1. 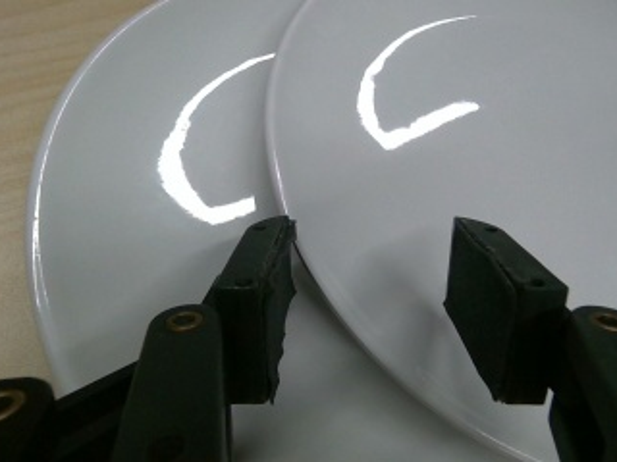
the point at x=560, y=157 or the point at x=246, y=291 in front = the point at x=246, y=291
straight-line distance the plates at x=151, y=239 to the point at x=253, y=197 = 2.7cm
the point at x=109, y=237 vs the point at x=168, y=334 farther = the point at x=109, y=237
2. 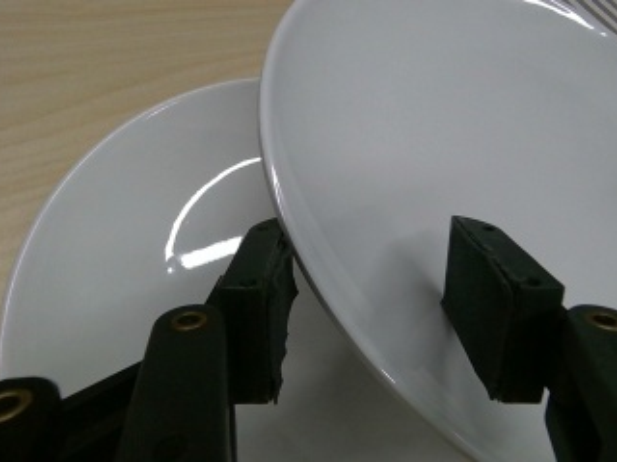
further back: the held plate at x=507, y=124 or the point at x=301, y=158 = the held plate at x=507, y=124
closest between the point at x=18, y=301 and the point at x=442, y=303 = the point at x=442, y=303
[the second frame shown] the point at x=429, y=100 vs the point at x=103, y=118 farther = the point at x=103, y=118
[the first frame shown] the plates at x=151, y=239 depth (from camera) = 10.1cm
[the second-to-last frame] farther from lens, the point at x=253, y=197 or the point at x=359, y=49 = the point at x=359, y=49
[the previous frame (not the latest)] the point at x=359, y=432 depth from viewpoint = 8.6cm
